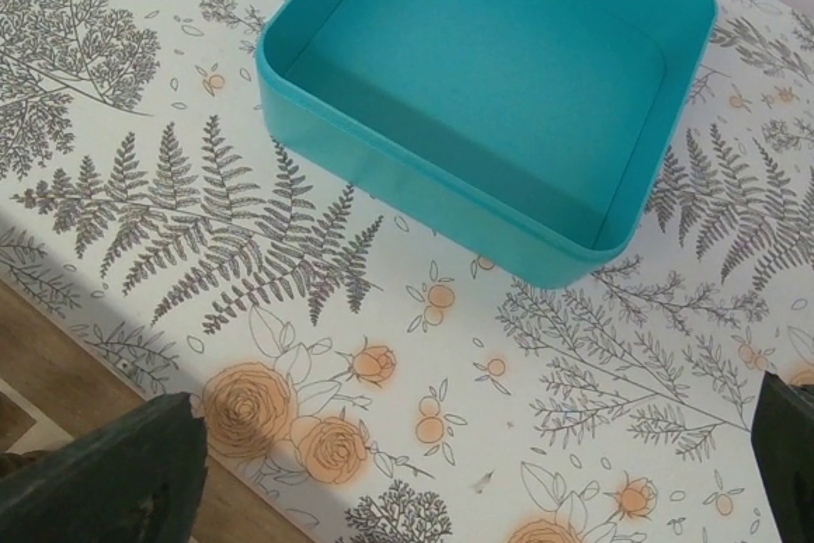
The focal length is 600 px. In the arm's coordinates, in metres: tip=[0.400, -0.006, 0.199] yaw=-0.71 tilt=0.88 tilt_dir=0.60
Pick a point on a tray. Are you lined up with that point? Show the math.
Tray: at (483, 44)
Spot straight below the gripper: (370, 451)
Error right in the picture: about 0.046 m
Error up in the picture: about 0.218 m
Picture right, in the arm's axes = (cos(yaw), sin(yaw)) = (cos(-0.71), sin(-0.71)) = (0.758, -0.652)
Picture up, in the arm's axes = (-sin(yaw), cos(yaw)) = (0.652, 0.758)
Move = error right * picture right + error up * picture up = 0.046 * (0.758, -0.652) + 0.218 * (0.652, 0.758) = (0.177, 0.135) m
Goal = tip + move = (0.400, -0.006) + (0.177, 0.135) = (0.577, 0.129) m
Distance to move = sqrt(0.177^2 + 0.135^2) = 0.223 m
Lined up (within 0.02 m)? 0.223 >= 0.02, so no
